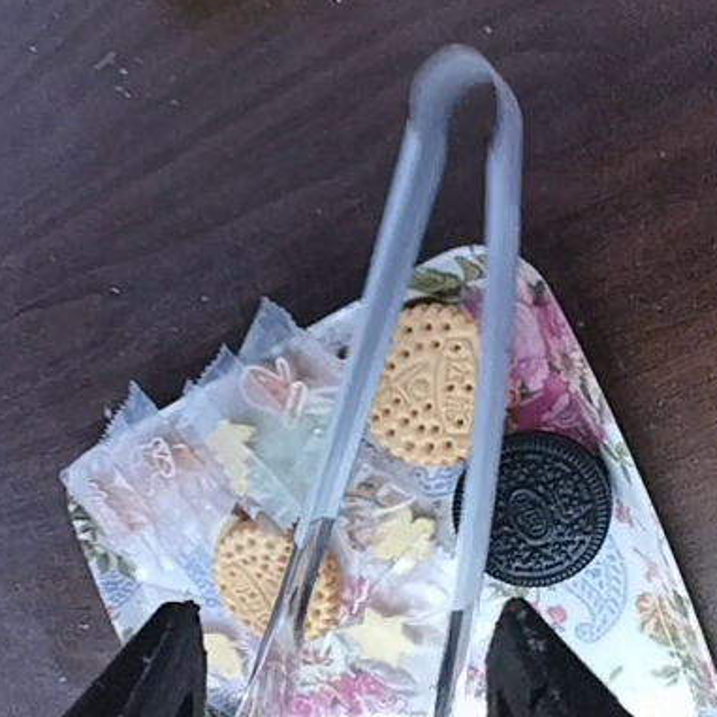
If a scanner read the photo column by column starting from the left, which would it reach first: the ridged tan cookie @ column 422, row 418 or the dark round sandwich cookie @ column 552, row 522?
the ridged tan cookie
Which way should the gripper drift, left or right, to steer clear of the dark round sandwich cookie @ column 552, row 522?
left
